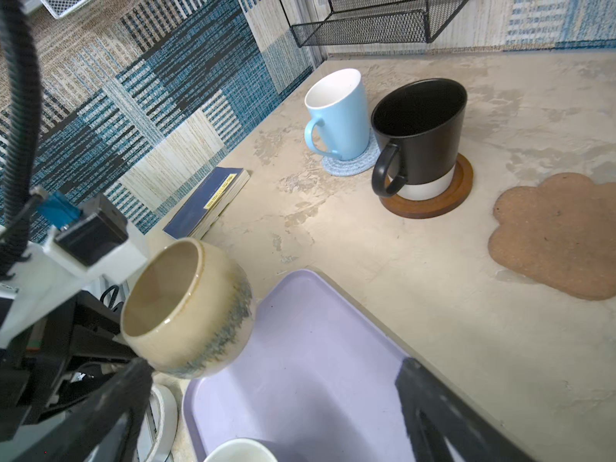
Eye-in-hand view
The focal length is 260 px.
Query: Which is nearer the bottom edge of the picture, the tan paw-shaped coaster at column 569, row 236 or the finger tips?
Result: the finger tips
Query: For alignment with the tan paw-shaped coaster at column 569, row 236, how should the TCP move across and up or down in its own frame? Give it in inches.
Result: right 10.7 inches, then down 1.0 inches
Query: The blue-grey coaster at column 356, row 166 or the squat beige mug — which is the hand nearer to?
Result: the squat beige mug
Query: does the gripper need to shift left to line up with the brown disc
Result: no
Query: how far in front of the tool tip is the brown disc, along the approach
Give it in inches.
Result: 9.2 inches
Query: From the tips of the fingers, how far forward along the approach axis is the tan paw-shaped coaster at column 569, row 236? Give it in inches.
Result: 5.7 inches
